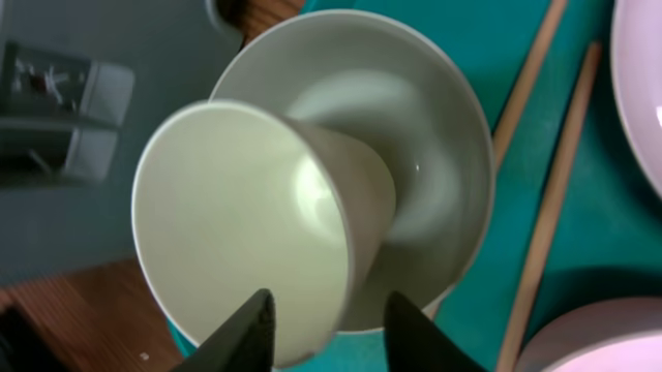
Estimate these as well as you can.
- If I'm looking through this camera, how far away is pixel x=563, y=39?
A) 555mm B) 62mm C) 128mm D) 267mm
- C
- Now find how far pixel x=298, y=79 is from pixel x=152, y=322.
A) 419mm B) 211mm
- B
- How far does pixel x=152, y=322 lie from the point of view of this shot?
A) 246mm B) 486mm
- A
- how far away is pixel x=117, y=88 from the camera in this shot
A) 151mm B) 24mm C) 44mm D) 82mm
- A
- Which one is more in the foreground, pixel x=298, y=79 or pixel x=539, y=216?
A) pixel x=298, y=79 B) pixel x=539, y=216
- B
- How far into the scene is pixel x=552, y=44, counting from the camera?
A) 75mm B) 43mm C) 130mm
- C
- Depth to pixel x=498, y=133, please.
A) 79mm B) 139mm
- B
